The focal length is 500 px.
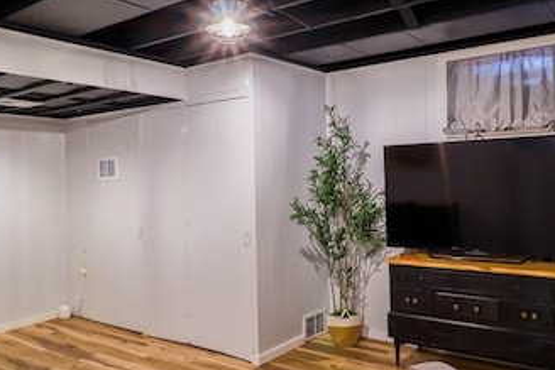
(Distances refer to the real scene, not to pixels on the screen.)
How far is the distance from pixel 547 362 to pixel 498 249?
74 centimetres

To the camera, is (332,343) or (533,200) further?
(332,343)

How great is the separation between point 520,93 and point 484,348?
1.74 meters

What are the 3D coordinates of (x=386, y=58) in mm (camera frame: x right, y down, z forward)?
(879, -1019, 4080)

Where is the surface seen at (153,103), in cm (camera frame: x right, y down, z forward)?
(-110, -72, 447)

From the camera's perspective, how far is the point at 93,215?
5.18 metres

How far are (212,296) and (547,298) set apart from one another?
2426 millimetres

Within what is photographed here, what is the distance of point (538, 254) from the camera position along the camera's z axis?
321cm

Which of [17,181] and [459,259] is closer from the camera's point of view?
[459,259]

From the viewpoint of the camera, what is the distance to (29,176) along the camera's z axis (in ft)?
17.1

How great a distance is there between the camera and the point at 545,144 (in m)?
3.20

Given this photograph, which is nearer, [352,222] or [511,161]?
[511,161]

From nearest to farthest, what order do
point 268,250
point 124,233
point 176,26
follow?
1. point 176,26
2. point 268,250
3. point 124,233

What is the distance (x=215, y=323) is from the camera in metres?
4.08

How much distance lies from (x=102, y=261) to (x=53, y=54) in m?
2.54

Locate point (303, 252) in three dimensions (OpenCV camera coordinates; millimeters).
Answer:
(222, 580, 4275)

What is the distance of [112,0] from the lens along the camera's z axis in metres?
2.61

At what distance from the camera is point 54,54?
3.17 metres

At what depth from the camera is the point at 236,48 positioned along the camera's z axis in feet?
12.0

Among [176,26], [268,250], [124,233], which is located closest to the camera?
[176,26]

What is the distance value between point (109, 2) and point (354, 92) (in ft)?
7.57

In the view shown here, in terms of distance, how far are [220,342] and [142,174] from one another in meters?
1.69

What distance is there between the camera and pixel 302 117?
4.26 metres
